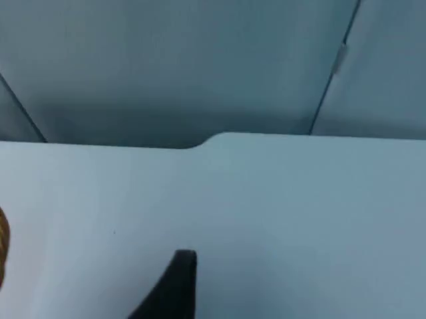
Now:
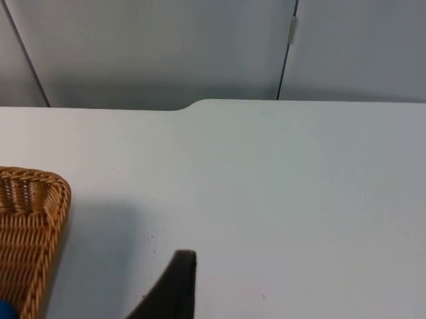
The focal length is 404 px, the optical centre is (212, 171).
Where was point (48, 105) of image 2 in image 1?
[37, 130]
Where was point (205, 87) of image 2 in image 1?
[223, 115]
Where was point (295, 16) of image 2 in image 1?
[345, 43]
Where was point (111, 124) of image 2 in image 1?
[108, 168]
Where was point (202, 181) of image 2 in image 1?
[219, 254]
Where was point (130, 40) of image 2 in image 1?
[129, 66]
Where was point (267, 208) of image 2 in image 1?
[300, 297]
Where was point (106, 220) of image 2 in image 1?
[101, 310]
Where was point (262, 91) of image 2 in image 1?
[293, 120]
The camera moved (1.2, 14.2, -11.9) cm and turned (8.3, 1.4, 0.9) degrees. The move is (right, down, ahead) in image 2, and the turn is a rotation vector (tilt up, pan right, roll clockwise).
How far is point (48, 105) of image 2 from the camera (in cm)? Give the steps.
Match in image 1: (37, 130)
Lens distortion: small
Without the rotation = (37, 130) rotated by (-8.3, -1.4, -0.9) degrees = (26, 191)
Parallax in y = 191 - 105 = 86 px
Pixels from centre = 191 - 171 = 20 px
Depth = (focal length × move down - pixels from centre × move ahead) / parallax = (404 × 14.2 - 20 × (-11.9)) / 86 = (5736.8 - (-238)) / 86 = 5974.8 / 86 = 69.5 cm
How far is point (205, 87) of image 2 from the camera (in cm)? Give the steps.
Match in image 1: (223, 115)
Lens distortion: small
Without the rotation = (223, 115) rotated by (-8.3, -1.4, -0.9) degrees = (213, 174)
Parallax in y = 174 - 87 = 87 px
Pixels from centre = 174 - 171 = 3 px
Depth = (focal length × move down - pixels from centre × move ahead) / parallax = (404 × 14.2 - 3 × (-11.9)) / 87 = (5736.8 - (-35.7)) / 87 = 5772.5 / 87 = 66.4 cm
